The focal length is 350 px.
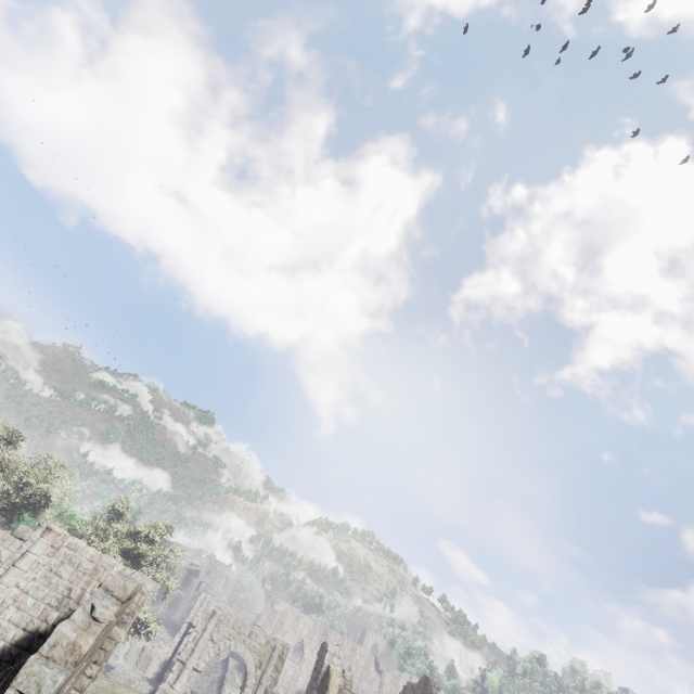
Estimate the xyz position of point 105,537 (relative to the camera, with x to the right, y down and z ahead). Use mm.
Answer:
(-15482, 12211, 22266)

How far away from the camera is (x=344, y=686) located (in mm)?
21156

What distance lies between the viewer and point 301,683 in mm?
50656

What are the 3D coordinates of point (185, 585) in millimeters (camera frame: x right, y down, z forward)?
(-28395, 41971, 61188)

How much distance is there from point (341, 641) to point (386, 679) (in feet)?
27.9

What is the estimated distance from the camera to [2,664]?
13.7 m

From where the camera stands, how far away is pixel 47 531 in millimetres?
15812

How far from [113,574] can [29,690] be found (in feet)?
9.45

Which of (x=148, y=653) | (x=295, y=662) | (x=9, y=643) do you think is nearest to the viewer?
(x=9, y=643)

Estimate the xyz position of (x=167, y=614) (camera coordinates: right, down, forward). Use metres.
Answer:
(-30.16, 44.92, 58.31)

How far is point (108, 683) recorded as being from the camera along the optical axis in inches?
918

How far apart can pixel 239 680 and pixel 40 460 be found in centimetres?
4530

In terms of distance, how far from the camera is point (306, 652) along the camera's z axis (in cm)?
5281

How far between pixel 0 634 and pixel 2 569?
2.37 meters

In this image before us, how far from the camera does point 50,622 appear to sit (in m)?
14.8

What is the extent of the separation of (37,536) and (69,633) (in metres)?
12.7

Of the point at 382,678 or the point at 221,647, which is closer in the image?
the point at 221,647

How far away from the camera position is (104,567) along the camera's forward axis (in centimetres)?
1628

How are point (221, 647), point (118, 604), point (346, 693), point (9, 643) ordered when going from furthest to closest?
point (221, 647) → point (346, 693) → point (9, 643) → point (118, 604)

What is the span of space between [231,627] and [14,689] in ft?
90.6

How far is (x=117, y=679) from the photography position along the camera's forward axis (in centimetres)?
2491

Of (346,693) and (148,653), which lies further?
(148,653)
